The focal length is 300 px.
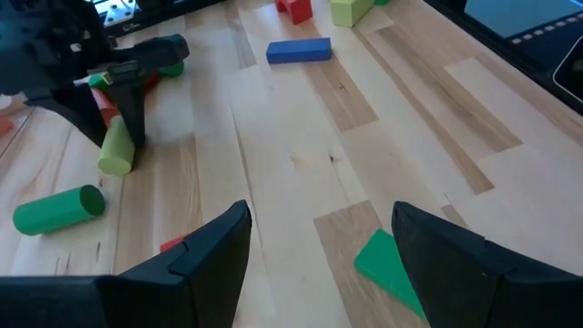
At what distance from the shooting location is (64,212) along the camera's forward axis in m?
0.250

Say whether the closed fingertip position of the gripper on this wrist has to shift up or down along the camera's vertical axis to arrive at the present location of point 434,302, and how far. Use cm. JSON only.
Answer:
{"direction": "down", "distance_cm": 1.9}

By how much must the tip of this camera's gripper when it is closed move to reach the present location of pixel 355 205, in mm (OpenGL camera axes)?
(37, -10, -117)

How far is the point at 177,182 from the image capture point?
276 mm

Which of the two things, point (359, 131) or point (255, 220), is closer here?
point (255, 220)

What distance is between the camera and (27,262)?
25.5 cm

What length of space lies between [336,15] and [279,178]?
24.1 cm

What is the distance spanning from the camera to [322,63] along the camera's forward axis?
0.339m

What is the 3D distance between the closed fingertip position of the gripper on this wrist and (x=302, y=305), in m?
0.109

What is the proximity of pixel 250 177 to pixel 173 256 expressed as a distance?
19.8 centimetres

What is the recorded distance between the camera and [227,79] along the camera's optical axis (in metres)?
0.358

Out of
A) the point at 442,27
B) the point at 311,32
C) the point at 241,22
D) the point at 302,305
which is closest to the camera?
the point at 302,305

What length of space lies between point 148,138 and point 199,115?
0.061 metres

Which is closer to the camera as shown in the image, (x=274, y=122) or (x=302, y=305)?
(x=302, y=305)

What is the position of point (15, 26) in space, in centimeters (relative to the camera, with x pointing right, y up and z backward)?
(-20.6, 10.4, -21.7)

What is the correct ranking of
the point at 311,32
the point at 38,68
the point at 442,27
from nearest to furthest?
the point at 38,68, the point at 442,27, the point at 311,32

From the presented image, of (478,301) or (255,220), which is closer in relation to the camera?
(478,301)

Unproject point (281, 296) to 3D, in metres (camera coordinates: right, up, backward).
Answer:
(-0.008, -0.087, -0.198)

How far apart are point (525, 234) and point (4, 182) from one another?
492mm

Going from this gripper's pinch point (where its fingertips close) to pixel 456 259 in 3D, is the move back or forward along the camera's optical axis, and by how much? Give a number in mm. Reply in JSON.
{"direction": "back", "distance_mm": 39}

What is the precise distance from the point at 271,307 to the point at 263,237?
0.051 metres

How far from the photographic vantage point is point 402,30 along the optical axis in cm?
34.7

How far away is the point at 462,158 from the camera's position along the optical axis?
232 mm

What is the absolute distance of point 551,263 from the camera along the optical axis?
0.178 metres

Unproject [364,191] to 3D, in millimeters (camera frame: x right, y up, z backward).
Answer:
(55, -20, -232)

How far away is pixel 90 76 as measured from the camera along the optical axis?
38.0 cm

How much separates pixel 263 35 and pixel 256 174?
0.764 feet
